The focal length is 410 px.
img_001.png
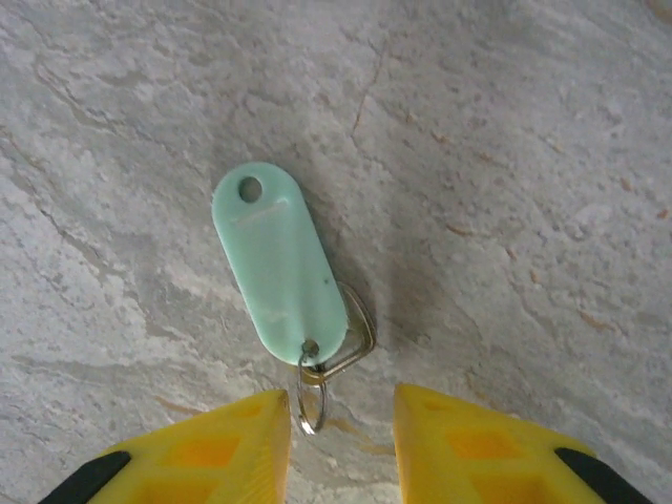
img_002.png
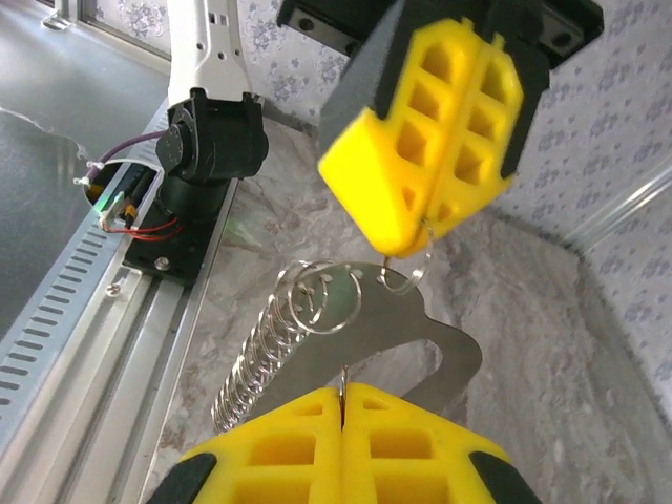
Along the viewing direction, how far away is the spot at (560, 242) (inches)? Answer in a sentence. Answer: The spot at (560, 242) appears at a camera distance of 36.1 in.
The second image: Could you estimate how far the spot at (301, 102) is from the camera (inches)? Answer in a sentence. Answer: From where the picture was taken, the spot at (301, 102) is about 27.5 in away.
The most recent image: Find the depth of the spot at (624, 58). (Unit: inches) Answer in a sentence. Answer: The depth at the spot at (624, 58) is 24.8 in.
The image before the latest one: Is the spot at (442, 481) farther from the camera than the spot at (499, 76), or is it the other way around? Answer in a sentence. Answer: Between the spot at (442, 481) and the spot at (499, 76), the one lying at greater depth is the spot at (499, 76).
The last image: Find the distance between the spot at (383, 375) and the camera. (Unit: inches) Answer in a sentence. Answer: The depth of the spot at (383, 375) is 17.5 in.
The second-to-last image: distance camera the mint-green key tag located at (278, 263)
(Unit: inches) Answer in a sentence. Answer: The mint-green key tag located at (278, 263) is at a depth of 3.8 in.
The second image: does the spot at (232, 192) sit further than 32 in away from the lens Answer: No.
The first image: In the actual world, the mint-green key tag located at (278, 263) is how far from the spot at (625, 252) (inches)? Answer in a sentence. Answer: The actual distance between the mint-green key tag located at (278, 263) and the spot at (625, 252) is close to 3.0 in.
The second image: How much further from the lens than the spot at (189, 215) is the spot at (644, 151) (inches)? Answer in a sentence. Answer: Seen from the camera, the spot at (644, 151) lies further off than the spot at (189, 215) by about 12.5 in.
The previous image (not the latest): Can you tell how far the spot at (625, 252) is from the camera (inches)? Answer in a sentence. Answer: Relative to the camera, the spot at (625, 252) sits at a depth of 3.4 in.
